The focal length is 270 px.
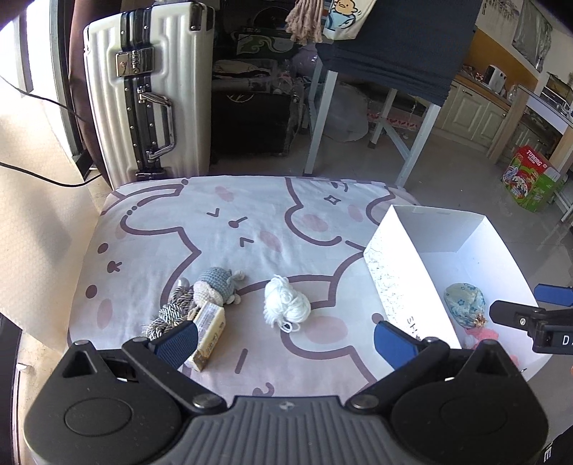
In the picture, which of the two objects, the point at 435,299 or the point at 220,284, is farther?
the point at 220,284

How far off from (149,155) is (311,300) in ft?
1.379

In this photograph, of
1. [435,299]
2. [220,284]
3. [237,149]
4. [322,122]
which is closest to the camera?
[435,299]

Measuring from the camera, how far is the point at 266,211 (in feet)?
1.591

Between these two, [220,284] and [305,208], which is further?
[305,208]

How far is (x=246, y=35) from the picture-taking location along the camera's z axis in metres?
0.876

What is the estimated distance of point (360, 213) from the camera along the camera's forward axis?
1.728 ft

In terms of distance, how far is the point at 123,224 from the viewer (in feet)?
1.396

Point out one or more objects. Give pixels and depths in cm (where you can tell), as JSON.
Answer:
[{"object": "white box", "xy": [405, 286], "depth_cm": 33.4}, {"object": "green carton", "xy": [530, 179]}, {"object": "striped rope", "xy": [172, 313]}, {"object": "grey crocheted toy", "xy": [218, 284], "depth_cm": 32.5}, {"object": "small yellow carton", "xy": [210, 331], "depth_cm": 28.2}, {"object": "white hard-shell suitcase", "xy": [143, 93], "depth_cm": 36.0}]

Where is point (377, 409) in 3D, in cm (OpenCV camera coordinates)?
(2.3, 3.7, 5.7)

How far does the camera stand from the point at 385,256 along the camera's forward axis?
38.3cm

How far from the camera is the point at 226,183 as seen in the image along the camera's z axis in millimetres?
503

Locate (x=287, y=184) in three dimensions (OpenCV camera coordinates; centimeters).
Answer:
(0.6, -15.5, 53.1)

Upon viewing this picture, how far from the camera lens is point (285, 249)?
43.6 centimetres

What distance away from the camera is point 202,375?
29.5cm

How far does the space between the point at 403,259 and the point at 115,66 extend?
1.865ft

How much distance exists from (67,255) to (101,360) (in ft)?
1.355

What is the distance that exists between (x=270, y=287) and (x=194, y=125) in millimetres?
348
